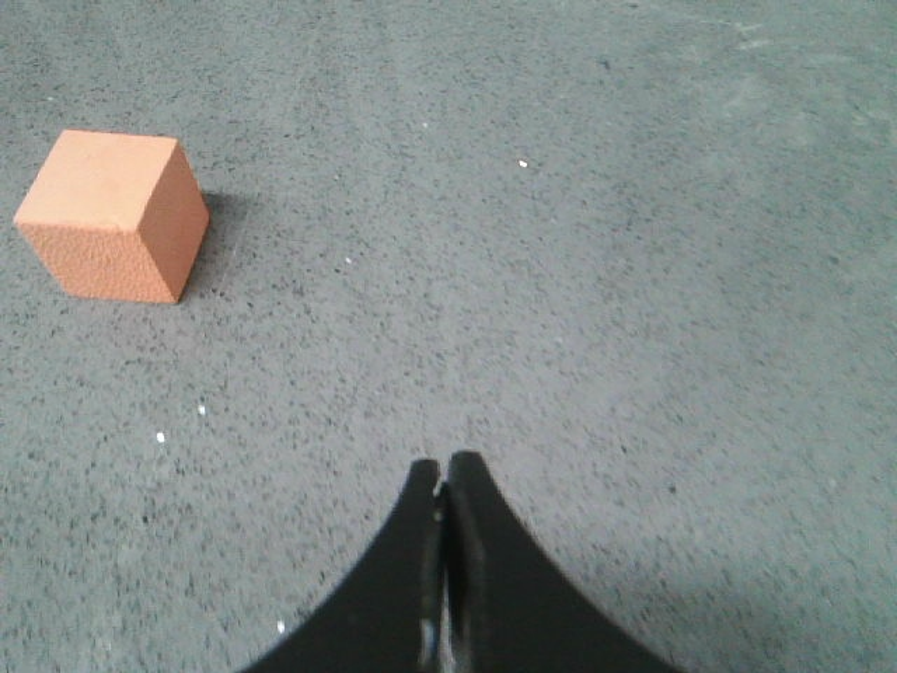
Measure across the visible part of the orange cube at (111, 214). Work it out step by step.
True size ≈ 8.4 cm
Edge pixels: (104, 298), (118, 133)
Size in pixels = √((118 - 104)² + (298 - 133)²) = 166 px
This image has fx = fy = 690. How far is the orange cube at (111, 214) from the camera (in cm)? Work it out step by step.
Depth = focal length × true size / size in pixels = 690 × 8.4 / 166 = 34.9 cm
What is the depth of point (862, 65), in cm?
49.0
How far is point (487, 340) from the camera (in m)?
0.357
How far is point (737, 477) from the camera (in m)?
0.318
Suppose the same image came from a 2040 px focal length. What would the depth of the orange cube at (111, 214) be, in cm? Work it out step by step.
Depth = focal length × true size / size in pixels = 2040 × 8.4 / 166 = 103.2 cm
